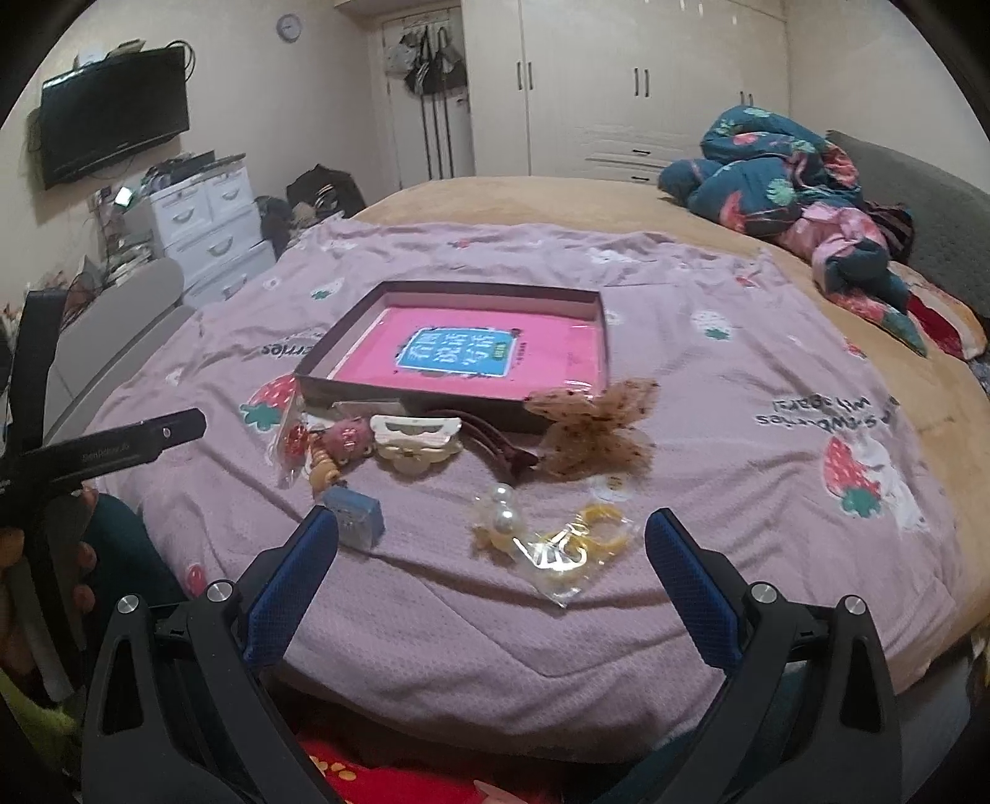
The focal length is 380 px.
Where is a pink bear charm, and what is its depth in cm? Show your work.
Location: (348, 439)
Endpoints: (340, 421), (355, 458)
Span in the image = sqrt((355 - 340)^2 + (458 - 421)^2) = 40 px
True span ≈ 3.3 cm
Distance from the camera = focal length * true span / span in the image = 380 * 3.3 / 40 = 31.4 cm
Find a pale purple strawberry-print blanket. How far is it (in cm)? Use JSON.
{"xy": [789, 459], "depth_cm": 26.6}
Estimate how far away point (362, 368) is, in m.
0.41
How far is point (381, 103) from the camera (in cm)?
248.8
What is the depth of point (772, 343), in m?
0.40
